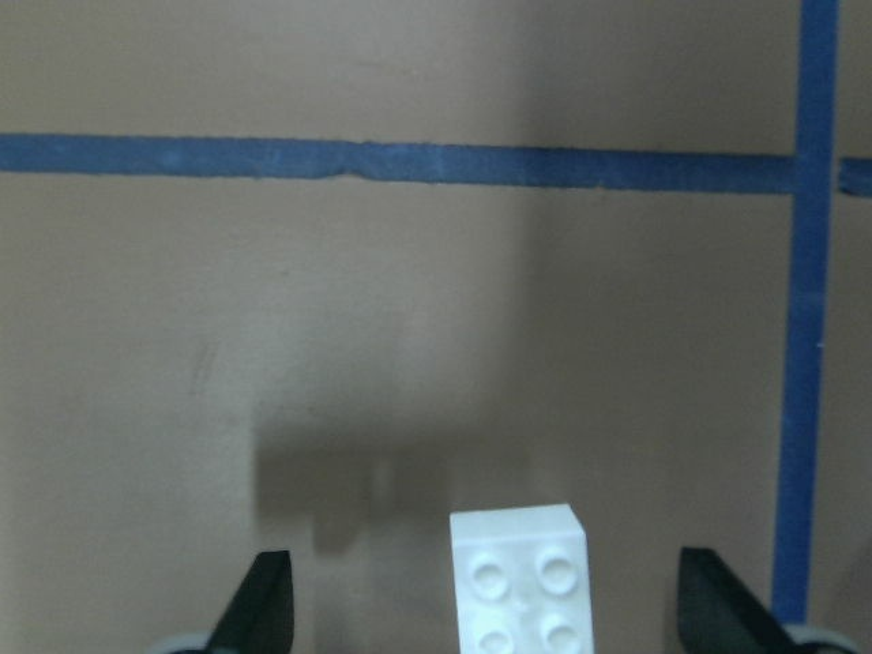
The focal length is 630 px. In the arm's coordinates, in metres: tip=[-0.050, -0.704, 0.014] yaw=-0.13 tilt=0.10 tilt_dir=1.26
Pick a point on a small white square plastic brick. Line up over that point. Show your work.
Small white square plastic brick: at (522, 582)
Where the gripper would land: (488, 556)
Error right in the picture ≈ 0.006 m
Error up in the picture ≈ -0.003 m
Picture right, in the arm's axes = (cos(yaw), sin(yaw)) = (cos(-0.13), sin(-0.13)) = (0.992, -0.130)
Picture up, in the arm's axes = (-sin(yaw), cos(yaw)) = (0.130, 0.992)
Move = error right × picture right + error up × picture up = 0.006 × (0.992, -0.130) + (-0.003) × (0.130, 0.992) = (0.006, -0.004) m
Target = tip + move = (-0.050, -0.704) + (0.006, -0.004) = (-0.044, -0.708) m
Length of the move = √(0.006² + (-0.004)²) = 0.007 m
Lined up before moving (within 0.02 m)? 0.007 < 0.02, so yes
